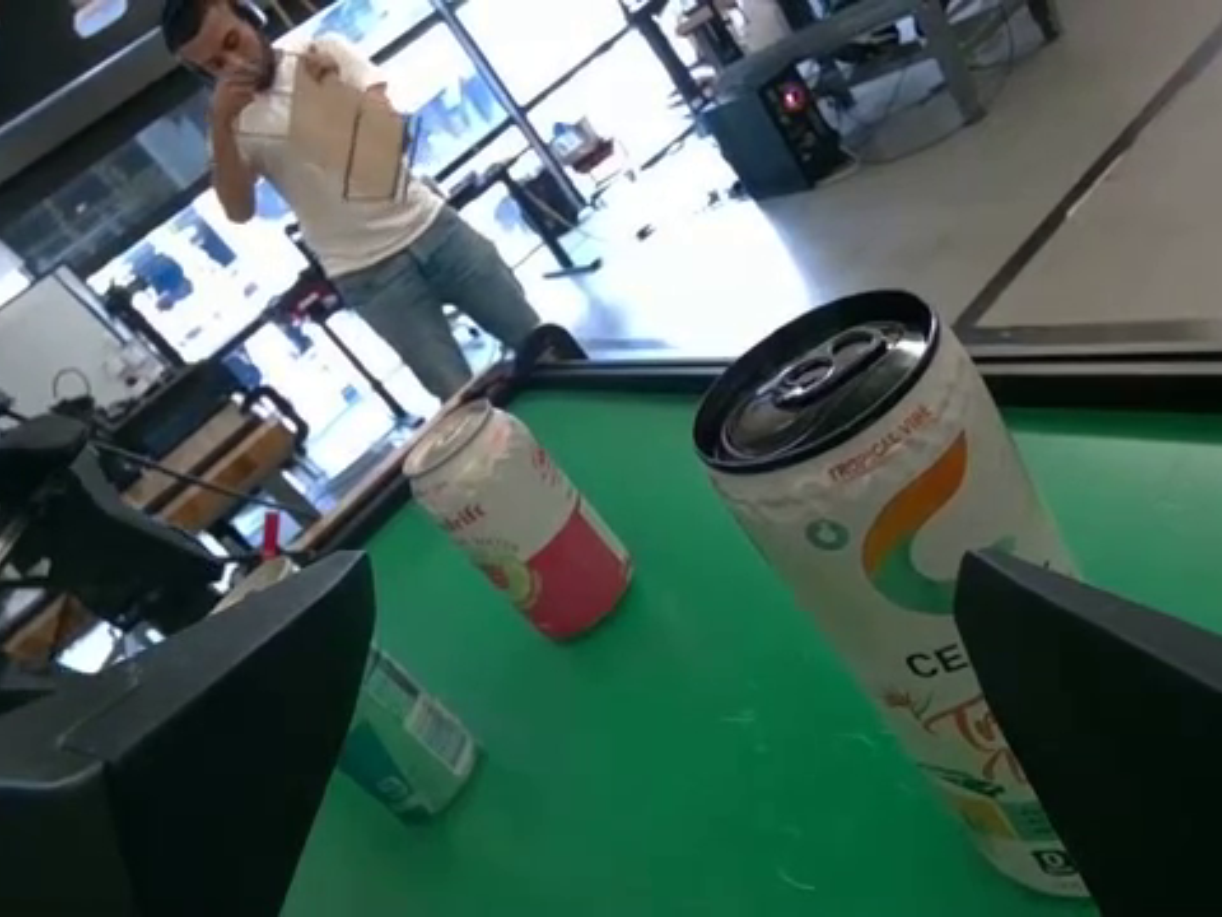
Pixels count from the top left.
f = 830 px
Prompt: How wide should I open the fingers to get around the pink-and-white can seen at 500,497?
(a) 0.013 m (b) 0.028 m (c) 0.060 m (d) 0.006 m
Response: c

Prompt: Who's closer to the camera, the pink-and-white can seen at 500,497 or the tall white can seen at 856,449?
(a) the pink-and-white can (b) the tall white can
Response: b

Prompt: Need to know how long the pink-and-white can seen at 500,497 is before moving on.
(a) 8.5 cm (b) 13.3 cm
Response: b

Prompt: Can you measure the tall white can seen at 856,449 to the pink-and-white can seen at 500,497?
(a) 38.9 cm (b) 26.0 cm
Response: b

